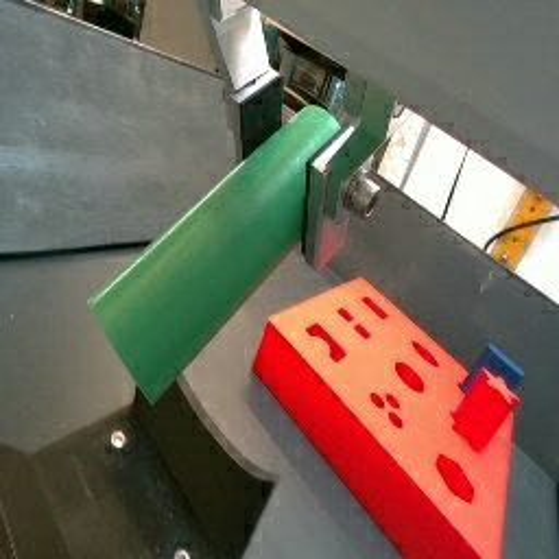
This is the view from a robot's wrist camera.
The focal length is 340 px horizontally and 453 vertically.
From the lens, pixel x=450, y=271 is about 0.520 metres away.
From the lens, pixel x=413, y=313 is about 0.543 metres away.
From the lens, pixel x=162, y=153 is about 0.462 metres away.
From the lens, pixel x=18, y=330 is about 0.272 metres away.
From the lens, pixel x=363, y=396 is about 0.312 metres away.
From the lens, pixel x=57, y=201 is about 0.351 metres away.
The z-distance from the camera to pixel x=367, y=330 is 0.403 metres.
The direct distance between pixel x=57, y=201 and pixel x=413, y=313 works out to 0.498 metres.
